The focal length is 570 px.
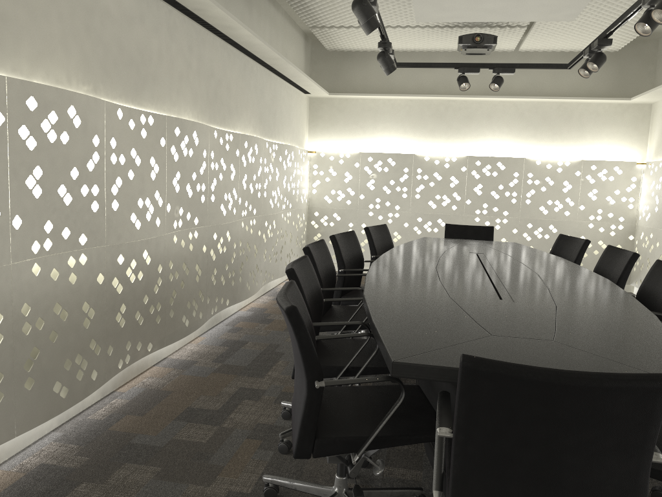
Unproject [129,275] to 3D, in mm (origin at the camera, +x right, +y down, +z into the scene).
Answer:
(-998, 133, 2841)

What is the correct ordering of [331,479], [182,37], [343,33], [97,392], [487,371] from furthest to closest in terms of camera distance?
[343,33]
[182,37]
[97,392]
[331,479]
[487,371]

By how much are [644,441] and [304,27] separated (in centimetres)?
568

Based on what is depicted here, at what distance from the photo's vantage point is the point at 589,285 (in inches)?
108

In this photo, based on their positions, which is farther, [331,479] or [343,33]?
[343,33]

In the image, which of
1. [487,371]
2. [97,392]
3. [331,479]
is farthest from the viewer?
[97,392]

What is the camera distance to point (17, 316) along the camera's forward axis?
6.88ft

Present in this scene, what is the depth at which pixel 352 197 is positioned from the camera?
6587mm

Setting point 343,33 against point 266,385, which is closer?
point 266,385

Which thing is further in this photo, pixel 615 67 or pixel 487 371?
pixel 615 67

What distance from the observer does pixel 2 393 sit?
6.98 ft

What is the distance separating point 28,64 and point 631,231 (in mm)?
5880

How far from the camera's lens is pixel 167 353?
3.47 m

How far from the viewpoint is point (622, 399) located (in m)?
1.14

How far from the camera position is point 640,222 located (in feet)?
19.3

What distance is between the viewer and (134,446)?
232 cm

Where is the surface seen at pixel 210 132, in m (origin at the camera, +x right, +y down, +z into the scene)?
(-0.79, -0.75, 3.75)

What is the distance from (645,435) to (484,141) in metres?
5.55

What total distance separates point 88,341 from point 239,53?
104 inches

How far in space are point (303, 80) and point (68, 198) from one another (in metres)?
3.48

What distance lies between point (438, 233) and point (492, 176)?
2.78 feet

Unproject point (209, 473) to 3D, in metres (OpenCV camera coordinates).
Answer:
(-0.45, 0.84, 2.14)

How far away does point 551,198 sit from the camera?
6193 millimetres
